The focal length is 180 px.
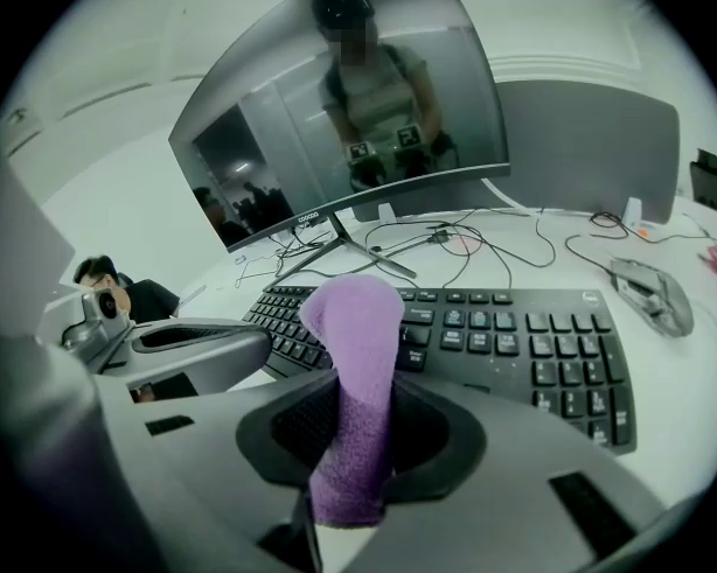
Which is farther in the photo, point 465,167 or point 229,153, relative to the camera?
point 229,153

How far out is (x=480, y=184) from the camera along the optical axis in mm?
279

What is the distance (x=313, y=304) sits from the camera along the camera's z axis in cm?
12.1

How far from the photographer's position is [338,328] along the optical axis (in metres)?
0.106

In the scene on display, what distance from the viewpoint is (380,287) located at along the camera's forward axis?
11.2 centimetres

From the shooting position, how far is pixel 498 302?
0.116 meters

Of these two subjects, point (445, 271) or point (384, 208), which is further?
point (384, 208)

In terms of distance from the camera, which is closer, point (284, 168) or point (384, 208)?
point (284, 168)

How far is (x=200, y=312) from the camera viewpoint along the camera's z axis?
1.534 feet

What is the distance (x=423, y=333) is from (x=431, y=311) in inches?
0.85

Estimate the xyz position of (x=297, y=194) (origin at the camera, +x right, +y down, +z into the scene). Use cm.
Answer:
(-10.3, -15.4, 26.8)

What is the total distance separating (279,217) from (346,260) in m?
0.153

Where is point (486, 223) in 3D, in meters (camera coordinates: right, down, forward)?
(0.237, -0.117, 0.274)

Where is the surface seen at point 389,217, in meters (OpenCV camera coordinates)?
(0.080, -0.178, 0.434)

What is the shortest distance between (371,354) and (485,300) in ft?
0.331

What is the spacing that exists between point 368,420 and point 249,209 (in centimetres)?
39.9

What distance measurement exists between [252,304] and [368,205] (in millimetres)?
375

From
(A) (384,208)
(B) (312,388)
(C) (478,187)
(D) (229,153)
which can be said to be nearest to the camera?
(B) (312,388)

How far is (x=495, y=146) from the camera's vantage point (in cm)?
14.4

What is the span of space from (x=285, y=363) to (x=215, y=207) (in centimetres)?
41.2

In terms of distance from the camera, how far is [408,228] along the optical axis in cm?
36.6

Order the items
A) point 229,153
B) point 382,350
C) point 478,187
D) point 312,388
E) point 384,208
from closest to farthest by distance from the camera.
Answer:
point 312,388
point 382,350
point 229,153
point 478,187
point 384,208

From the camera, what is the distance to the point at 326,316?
0.377ft
